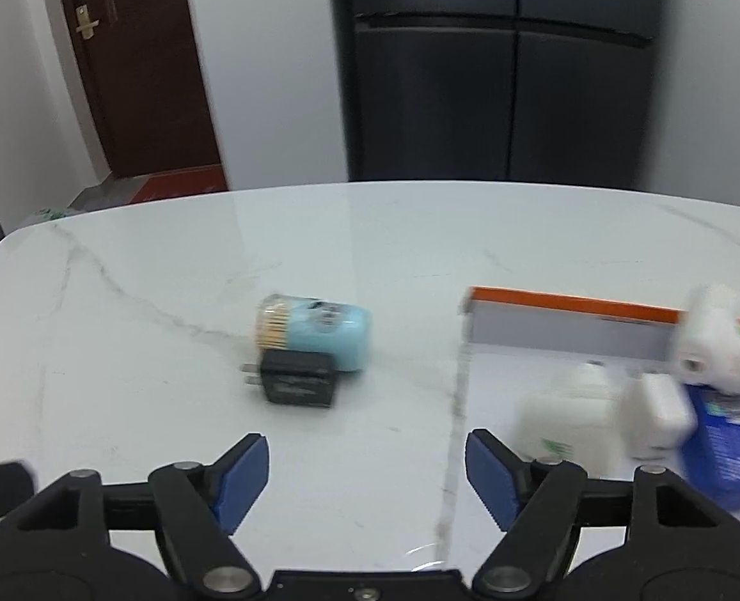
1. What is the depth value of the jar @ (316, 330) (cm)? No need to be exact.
30 cm, roughly.
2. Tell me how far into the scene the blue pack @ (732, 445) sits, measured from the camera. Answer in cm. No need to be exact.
Close to 21 cm.
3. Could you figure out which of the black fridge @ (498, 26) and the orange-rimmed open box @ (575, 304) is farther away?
Farther: the black fridge
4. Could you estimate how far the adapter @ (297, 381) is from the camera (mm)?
Looks like 286 mm.
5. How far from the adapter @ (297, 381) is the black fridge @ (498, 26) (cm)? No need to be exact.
Around 112 cm.
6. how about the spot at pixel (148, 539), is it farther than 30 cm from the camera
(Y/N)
N
